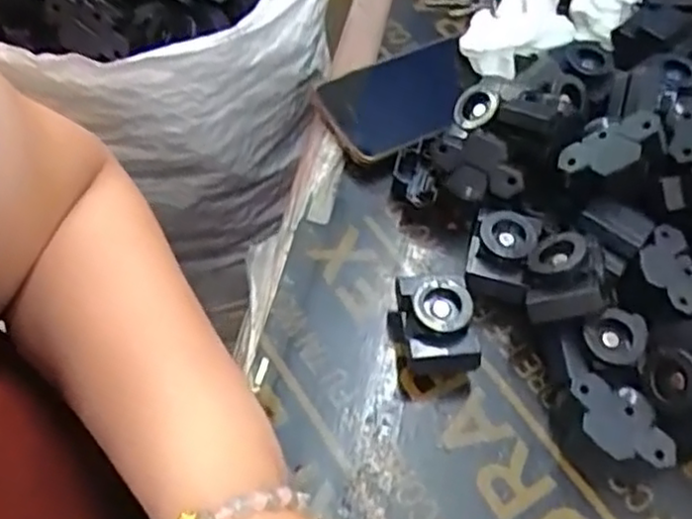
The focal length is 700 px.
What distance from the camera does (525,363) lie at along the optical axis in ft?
1.312

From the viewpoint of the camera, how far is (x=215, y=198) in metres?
0.603

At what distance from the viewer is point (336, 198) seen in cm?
46.1

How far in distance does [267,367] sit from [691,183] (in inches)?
10.55

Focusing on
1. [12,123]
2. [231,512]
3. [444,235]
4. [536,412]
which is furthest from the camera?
[444,235]

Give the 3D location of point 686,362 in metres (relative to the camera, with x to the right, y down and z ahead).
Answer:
(0.167, 0.050, 0.342)

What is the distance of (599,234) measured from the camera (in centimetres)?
40.5

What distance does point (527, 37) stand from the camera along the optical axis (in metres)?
0.483

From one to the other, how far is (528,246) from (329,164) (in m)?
0.145

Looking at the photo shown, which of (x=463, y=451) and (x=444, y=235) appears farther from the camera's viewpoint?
(x=444, y=235)

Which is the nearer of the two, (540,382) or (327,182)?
(540,382)

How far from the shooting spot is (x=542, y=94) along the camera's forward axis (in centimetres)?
42.9

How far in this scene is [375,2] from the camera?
1.873 ft

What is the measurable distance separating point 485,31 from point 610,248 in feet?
0.616

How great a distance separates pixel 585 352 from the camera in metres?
0.368

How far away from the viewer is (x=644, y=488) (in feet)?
1.192

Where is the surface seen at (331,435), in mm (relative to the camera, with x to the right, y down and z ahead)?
(-8, 94, 371)

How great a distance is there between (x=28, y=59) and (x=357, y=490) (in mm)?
322

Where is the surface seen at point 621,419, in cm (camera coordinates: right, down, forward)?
(13.7, 7.9, 34.7)

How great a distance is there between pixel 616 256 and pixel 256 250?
8.53 inches

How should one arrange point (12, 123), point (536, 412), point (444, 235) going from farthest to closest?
point (444, 235)
point (536, 412)
point (12, 123)

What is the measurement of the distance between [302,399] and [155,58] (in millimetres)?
236

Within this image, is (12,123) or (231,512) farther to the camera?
(12,123)
